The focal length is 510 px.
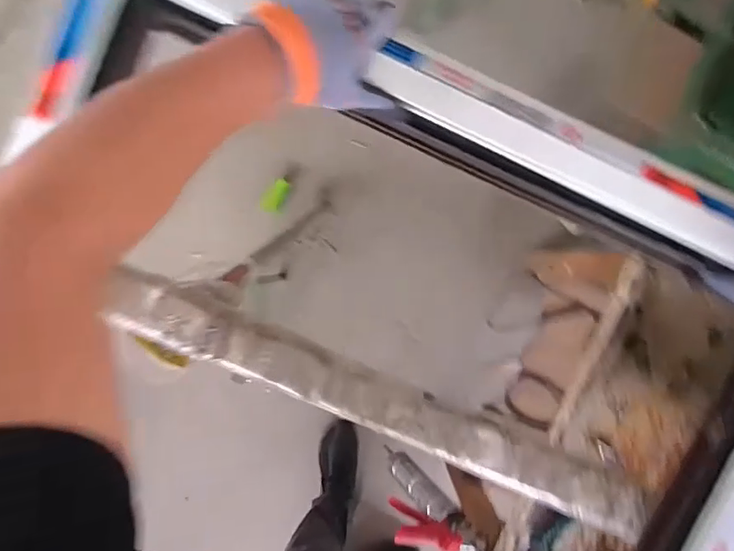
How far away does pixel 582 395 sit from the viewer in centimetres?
76.5

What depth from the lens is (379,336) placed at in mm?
1254

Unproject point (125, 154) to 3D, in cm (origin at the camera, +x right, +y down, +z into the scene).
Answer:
(-14.1, -6.9, 30.9)

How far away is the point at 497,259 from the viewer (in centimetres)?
134.5

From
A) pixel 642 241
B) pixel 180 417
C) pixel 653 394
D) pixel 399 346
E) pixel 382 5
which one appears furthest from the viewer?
pixel 399 346

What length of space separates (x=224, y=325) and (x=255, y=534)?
80.3cm

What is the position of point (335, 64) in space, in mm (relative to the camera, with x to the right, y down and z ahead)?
(-26, -176, 449)

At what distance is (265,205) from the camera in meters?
1.29

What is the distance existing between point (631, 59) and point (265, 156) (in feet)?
2.98

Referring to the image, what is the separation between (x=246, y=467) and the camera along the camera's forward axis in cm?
115.7

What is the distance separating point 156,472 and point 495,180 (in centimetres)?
90.3

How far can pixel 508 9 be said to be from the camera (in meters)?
1.31

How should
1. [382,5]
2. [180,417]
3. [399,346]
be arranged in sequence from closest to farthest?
[382,5], [180,417], [399,346]

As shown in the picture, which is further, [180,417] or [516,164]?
[180,417]

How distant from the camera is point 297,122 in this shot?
1.23m

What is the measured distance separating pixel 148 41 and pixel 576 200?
452 millimetres

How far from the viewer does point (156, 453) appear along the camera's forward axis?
103.0cm

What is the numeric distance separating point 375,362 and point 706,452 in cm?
80.9

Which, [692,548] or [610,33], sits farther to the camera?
[610,33]

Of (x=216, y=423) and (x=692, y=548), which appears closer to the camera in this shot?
(x=692, y=548)

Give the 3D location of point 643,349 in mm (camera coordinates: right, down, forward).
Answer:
(426, 115, 767)

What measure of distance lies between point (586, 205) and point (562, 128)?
0.274 feet

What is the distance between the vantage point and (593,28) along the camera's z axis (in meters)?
1.33
